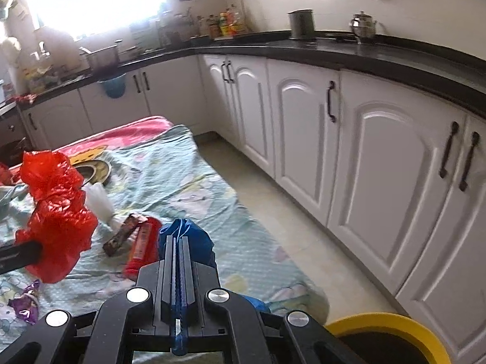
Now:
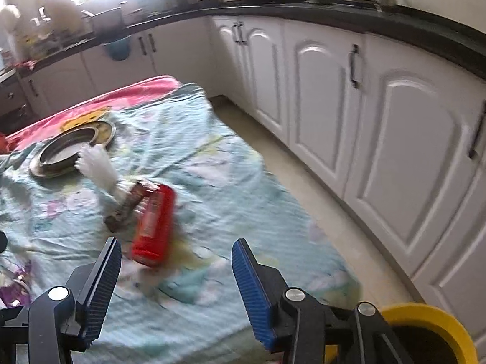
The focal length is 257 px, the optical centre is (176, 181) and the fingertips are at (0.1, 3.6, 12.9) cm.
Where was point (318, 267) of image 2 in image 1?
[281, 282]
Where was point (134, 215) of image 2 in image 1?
[127, 242]
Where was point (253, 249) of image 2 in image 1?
[223, 269]
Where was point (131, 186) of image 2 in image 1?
[125, 218]
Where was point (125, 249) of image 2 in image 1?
[120, 270]
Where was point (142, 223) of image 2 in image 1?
[134, 249]
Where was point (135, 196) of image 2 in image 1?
[128, 227]
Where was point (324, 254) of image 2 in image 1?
[286, 272]
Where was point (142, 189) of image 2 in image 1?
[134, 221]
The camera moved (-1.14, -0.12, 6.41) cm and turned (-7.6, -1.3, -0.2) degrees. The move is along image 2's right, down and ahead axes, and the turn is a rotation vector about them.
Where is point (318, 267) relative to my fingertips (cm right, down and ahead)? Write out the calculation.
Same point in image 1: (281, 282)
Lens distortion: too large to triangulate
Depth by eye ~ 21.0 cm
Right of the camera ~ 13.6 cm
Down from the camera ~ 8.3 cm
Offset = (right, down, depth) - fingertips = (13.6, 8.3, 21.0) - (0.1, 3.6, 12.9) = (13.5, 4.7, 8.1) cm
Between the fingers? no
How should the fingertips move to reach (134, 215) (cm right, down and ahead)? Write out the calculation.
Same point in image 1: (127, 242)
Lens distortion: small
Without the rotation = (127, 242) rotated by (7.6, 1.3, 0.2) degrees = (134, 207)
Shift in y = 207 - 215 = -8 px, too small to triangulate
Depth by eye ~ 31.7 cm
Right of the camera = (x - centre x) * depth / focal length = (134 - 176) * 31.7 / 257 = -5.2 cm
Down from the camera = (y - centre y) * depth / focal length = (215 - 181) * 31.7 / 257 = 4.2 cm
Offset = (right, down, depth) - fingertips = (-5.2, 4.2, 31.7) - (0.1, 3.6, 12.9) = (-5.3, 0.6, 18.8) cm
Between the fingers? no
